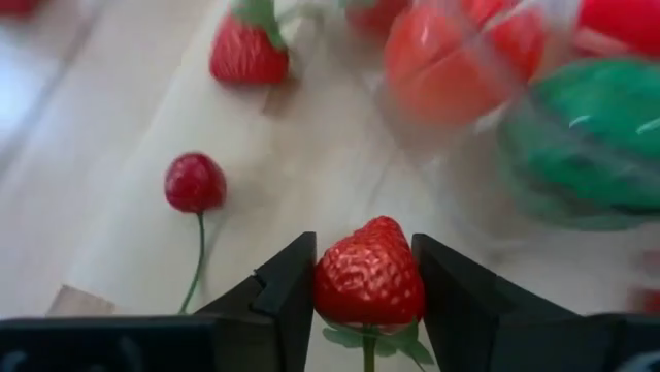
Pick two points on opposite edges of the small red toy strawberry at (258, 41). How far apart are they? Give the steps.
Actual span ≈ 2.8 cm
Endpoints: (215, 41), (284, 41)
Apparent span = 284 − 215 = 69 px
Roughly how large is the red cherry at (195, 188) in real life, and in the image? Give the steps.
Actual span ≈ 2.3 cm
Endpoints: (195, 153), (195, 212)
Apparent span = 212 − 153 = 59 px
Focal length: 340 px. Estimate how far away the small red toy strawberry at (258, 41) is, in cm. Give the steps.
Depth = focal length × actual span ÷ apparent span = 340 × 2.8 ÷ 69 = 13.8 cm
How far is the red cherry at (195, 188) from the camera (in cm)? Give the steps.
Depth = focal length × actual span ÷ apparent span = 340 × 2.3 ÷ 59 = 13.3 cm
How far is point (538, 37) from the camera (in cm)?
11.0
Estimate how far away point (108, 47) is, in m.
0.155
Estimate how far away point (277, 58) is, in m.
0.135
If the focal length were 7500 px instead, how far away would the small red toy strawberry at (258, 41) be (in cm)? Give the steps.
Depth = focal length × actual span ÷ apparent span = 7500 × 2.8 ÷ 69 = 304.3 cm
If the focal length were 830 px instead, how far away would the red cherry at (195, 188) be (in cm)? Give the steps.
Depth = focal length × actual span ÷ apparent span = 830 × 2.3 ÷ 59 = 32.4 cm
